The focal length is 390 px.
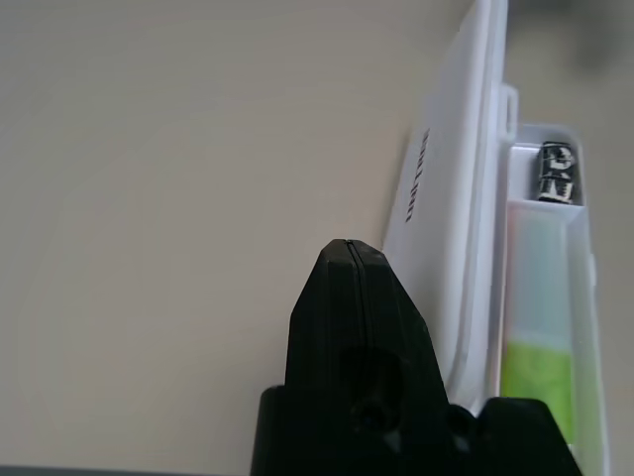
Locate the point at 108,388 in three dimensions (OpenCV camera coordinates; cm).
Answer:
(-10.3, 7.3, 19.2)

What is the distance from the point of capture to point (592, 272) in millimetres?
184

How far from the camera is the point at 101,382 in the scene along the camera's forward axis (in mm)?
194

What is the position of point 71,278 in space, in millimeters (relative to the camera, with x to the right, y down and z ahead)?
(-150, 23, 238)

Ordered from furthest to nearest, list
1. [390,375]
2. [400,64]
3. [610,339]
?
[400,64]
[610,339]
[390,375]

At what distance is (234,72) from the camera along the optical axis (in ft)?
1.139

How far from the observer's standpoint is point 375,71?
1.020 feet

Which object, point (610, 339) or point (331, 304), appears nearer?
point (331, 304)

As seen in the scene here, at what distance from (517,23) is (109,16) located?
46.3 centimetres

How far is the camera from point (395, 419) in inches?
2.39

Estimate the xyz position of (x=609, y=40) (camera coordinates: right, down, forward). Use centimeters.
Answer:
(21.1, -14.4, 27.9)

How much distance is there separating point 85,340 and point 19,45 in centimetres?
47.0

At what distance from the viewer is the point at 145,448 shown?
17.3 centimetres

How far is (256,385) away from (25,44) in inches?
21.41

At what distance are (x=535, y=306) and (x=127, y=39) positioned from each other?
18.71 inches

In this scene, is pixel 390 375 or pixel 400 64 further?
pixel 400 64

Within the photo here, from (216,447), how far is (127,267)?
122 millimetres

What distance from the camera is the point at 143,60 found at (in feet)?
1.294

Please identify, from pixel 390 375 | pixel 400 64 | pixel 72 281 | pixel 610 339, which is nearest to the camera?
pixel 390 375

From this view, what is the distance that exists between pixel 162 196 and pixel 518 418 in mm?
252

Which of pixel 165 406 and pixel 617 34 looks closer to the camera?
pixel 165 406

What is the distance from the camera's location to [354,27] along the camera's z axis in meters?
0.357

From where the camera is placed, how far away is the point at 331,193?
0.241 meters
